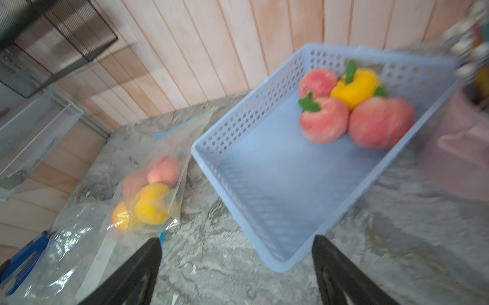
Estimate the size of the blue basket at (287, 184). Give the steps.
True size ~ 34.6 cm
Edges: (232, 215), (409, 54)
Apparent size = sqrt((409 - 232)**2 + (215 - 54)**2) = 239 px
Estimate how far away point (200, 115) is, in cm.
54.3
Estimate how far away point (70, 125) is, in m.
0.63
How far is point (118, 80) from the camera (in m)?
0.57
